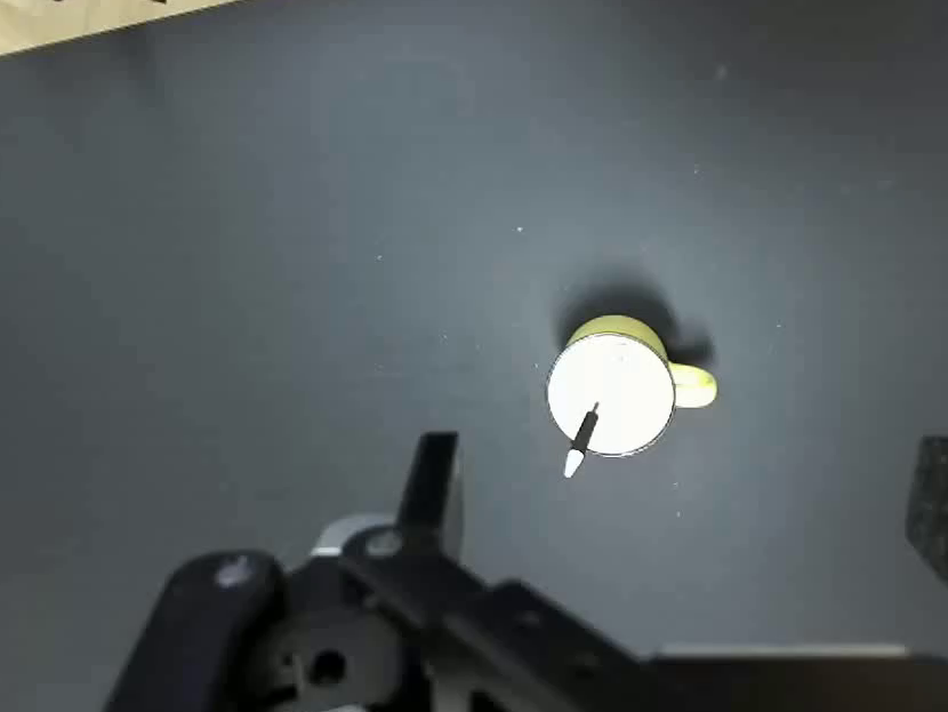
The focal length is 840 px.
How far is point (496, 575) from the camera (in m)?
0.770
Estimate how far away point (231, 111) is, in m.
0.681
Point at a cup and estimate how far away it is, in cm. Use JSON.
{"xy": [613, 382], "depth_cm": 61.7}
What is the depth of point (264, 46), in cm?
66.3
